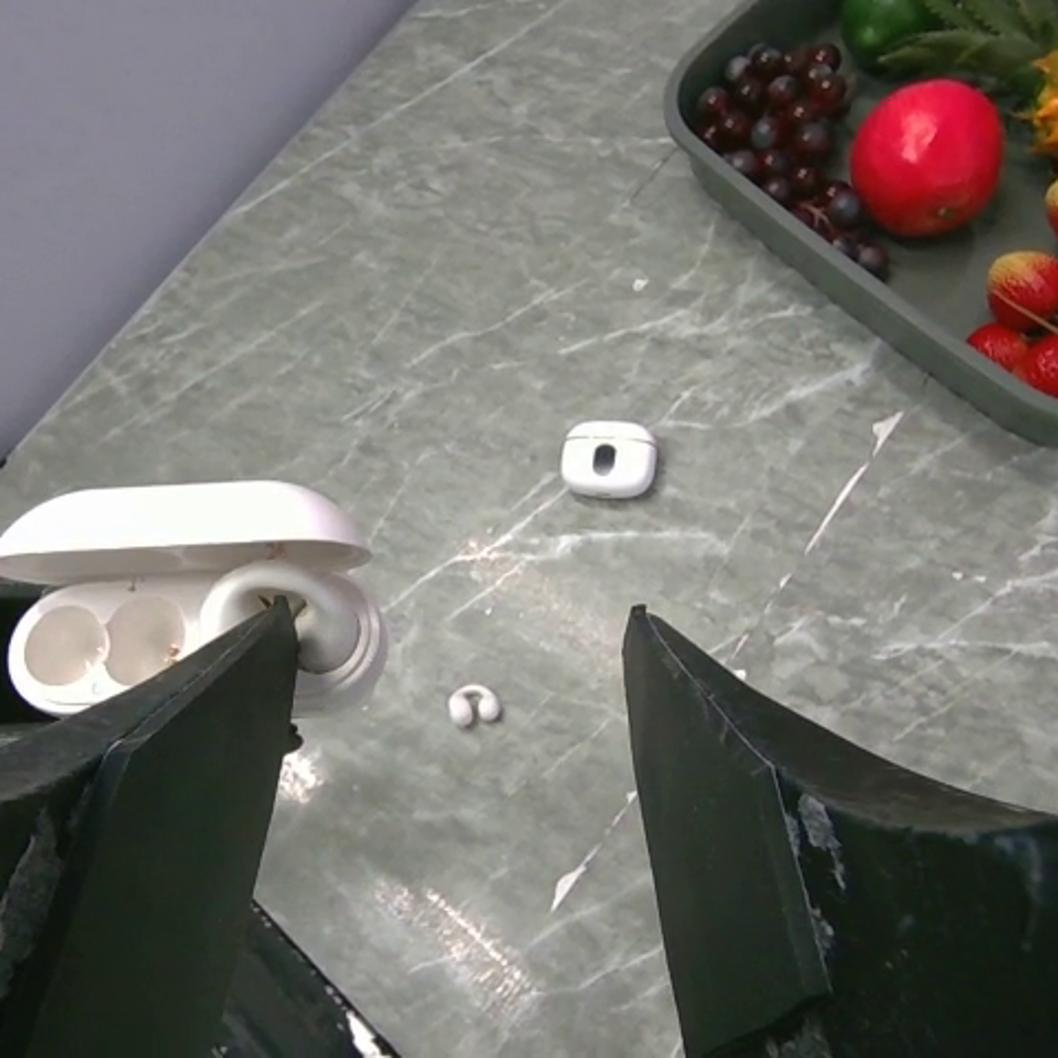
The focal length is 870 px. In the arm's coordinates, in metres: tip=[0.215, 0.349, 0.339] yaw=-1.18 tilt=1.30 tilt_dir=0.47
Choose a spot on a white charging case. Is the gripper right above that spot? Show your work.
White charging case: at (157, 567)
Where the gripper would land: (660, 814)
Gap right in the image: about -0.050 m
Gap up in the image: about 0.010 m
Image right, in the arm's axes = (cos(yaw), sin(yaw)) = (cos(-1.18), sin(-1.18)) = (0.381, -0.925)
Image up, in the arm's axes = (-sin(yaw), cos(yaw)) = (0.925, 0.381)
Move = gap right * image right + gap up * image up = -0.050 * (0.381, -0.925) + 0.010 * (0.925, 0.381) = (-0.010, 0.050) m
Goal = tip + move = (0.215, 0.349) + (-0.010, 0.050) = (0.205, 0.399) m
Distance to move = sqrt((-0.010)^2 + 0.050^2) = 0.051 m
Lined up (within 0.02 m)? 0.051 >= 0.02, so no
